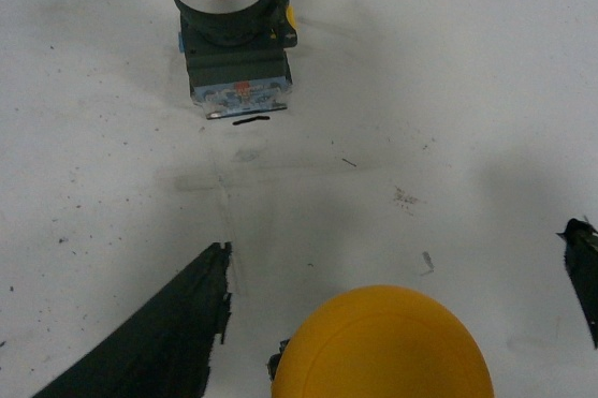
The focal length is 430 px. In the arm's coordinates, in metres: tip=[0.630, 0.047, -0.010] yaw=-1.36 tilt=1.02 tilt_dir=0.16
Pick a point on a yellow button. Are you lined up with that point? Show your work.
Yellow button: at (381, 349)
Going straight down, the gripper lands at: (353, 287)
Gap right in the picture ≈ -0.003 m
Gap up in the picture ≈ -0.024 m
Picture right, in the arm's axes = (cos(yaw), sin(yaw)) = (cos(-1.36), sin(-1.36)) = (0.209, -0.978)
Picture up, in the arm's axes = (-sin(yaw), cos(yaw)) = (0.978, 0.209)
Move = gap right · picture right + gap up · picture up = -0.003 · (0.209, -0.978) + (-0.024) · (0.978, 0.209) = (-0.024, -0.002) m
New position = tip + move = (0.630, 0.047) + (-0.024, -0.002) = (0.606, 0.045) m
Distance to move = √((-0.024)² + (-0.002)²) = 0.024 m
Lined up (within 0.02 m)? 0.024 ≥ 0.02, so no
